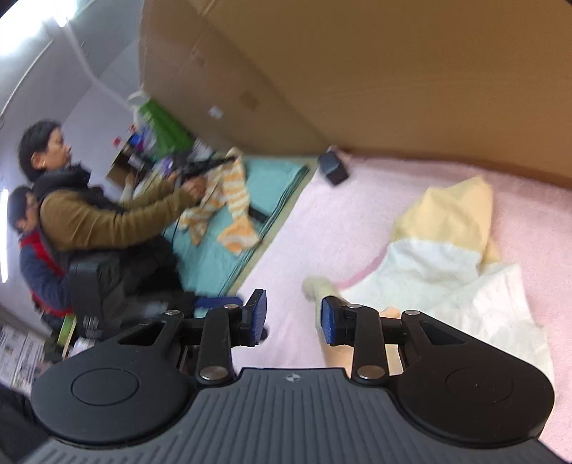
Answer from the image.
Camera-to-spot at pixel (89, 132) range?
81.6 inches
Camera-to-spot at pixel (314, 307) range?
15.2 inches
Camera-to-spot at pixel (388, 384) range?
2.1 inches
Camera-to-spot at pixel (117, 45) range?
66.7 inches
Camera-to-spot at pixel (292, 105) range?
18.1 inches
Camera-to-spot at pixel (508, 266) range?
8.7 inches
